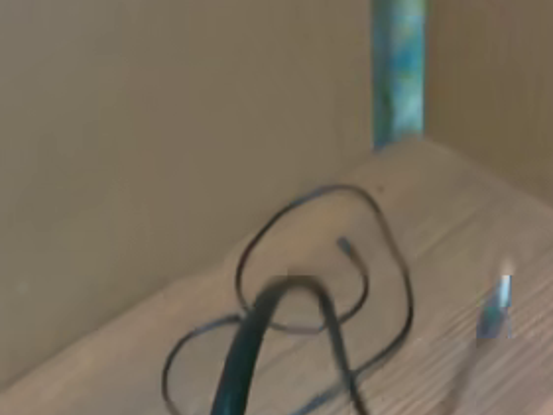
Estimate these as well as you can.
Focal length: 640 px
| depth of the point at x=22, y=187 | 0.574 m. |
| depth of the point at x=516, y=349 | 0.620 m. |
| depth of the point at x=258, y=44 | 0.671 m. |
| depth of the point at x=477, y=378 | 0.603 m. |
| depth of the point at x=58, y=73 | 0.546 m. |
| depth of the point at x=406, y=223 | 0.763 m. |
